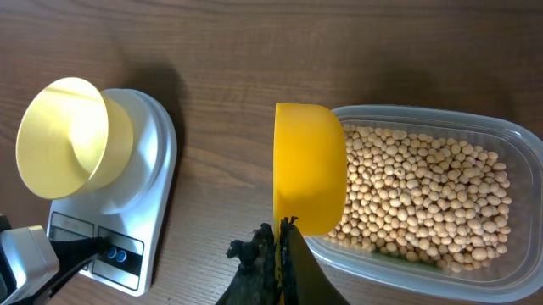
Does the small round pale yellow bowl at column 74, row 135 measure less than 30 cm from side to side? yes
